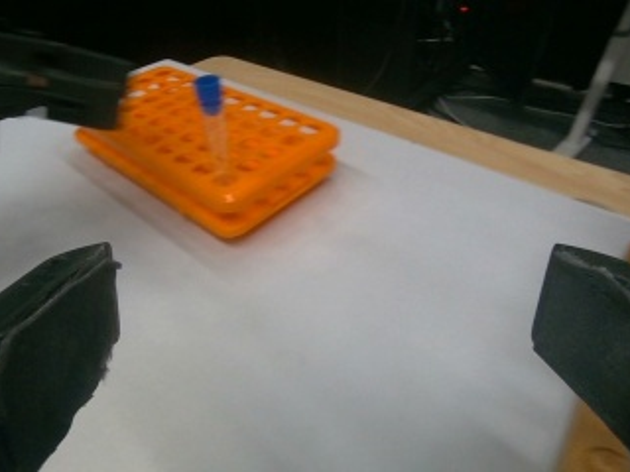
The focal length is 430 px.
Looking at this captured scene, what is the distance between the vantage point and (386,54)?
151.9cm

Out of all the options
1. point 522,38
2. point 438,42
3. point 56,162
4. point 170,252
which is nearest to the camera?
point 170,252

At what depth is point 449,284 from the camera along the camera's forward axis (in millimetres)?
279

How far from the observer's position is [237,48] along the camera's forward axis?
1588mm

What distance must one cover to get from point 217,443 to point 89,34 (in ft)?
3.88

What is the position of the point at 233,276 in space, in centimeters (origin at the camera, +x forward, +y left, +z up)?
(28.4, 5.5, -2.7)

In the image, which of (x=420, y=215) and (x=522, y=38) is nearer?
(x=420, y=215)

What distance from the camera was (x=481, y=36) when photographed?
6.249 feet

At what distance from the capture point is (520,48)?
1.55 m

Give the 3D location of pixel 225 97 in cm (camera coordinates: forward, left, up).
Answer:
(38.7, 8.3, 12.8)

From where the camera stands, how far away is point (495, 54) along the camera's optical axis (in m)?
1.77

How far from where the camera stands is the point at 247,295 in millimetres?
271

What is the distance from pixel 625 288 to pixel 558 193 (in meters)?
0.31

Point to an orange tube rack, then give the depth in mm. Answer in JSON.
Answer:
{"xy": [258, 156], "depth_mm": 306}

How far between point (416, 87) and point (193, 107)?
150.7 cm

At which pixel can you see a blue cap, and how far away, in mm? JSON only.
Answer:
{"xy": [209, 91], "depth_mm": 240}

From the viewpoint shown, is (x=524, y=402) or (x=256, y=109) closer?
(x=524, y=402)

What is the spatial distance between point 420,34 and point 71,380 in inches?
68.54

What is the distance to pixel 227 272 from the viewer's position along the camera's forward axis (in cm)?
28.7
